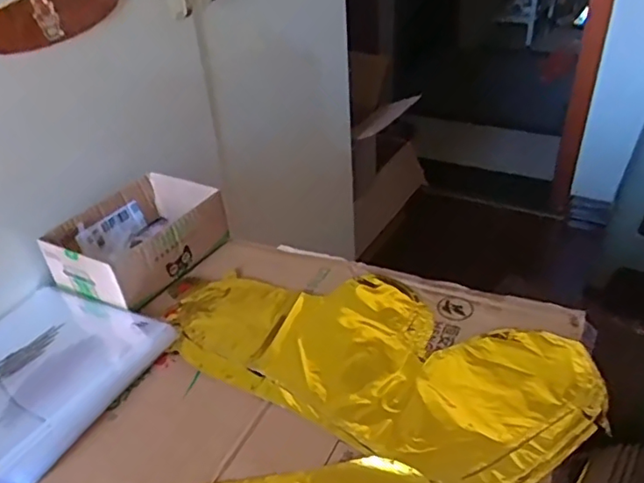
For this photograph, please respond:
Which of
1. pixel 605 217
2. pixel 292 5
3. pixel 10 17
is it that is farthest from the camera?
pixel 605 217

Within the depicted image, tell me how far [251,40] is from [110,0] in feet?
2.606

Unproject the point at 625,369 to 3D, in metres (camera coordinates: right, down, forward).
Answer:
(0.444, 0.188, 0.837)

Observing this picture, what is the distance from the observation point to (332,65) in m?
1.465

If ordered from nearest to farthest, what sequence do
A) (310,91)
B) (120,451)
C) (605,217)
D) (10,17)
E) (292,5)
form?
(120,451), (10,17), (292,5), (310,91), (605,217)

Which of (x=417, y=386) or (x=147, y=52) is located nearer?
(x=417, y=386)

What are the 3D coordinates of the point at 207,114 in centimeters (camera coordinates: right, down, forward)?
(-17.4, -19.0, 90.5)

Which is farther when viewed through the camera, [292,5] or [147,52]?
[292,5]

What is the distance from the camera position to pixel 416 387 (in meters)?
0.530

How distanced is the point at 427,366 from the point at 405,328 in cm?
6.1

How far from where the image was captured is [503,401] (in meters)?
0.513

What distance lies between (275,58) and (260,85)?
93 millimetres

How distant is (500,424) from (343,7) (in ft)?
3.559

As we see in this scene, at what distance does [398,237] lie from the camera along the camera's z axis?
2.286 m

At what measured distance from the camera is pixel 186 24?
831mm

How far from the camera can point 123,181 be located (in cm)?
77.6

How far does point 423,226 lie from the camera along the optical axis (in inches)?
90.82

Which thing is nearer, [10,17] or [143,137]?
[10,17]

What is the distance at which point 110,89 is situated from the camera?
0.749 meters

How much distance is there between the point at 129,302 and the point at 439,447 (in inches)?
14.68

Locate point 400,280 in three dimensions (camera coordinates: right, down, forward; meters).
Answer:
(0.091, 0.046, 0.673)

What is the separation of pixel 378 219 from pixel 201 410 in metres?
1.788

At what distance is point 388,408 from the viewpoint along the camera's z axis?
507 millimetres
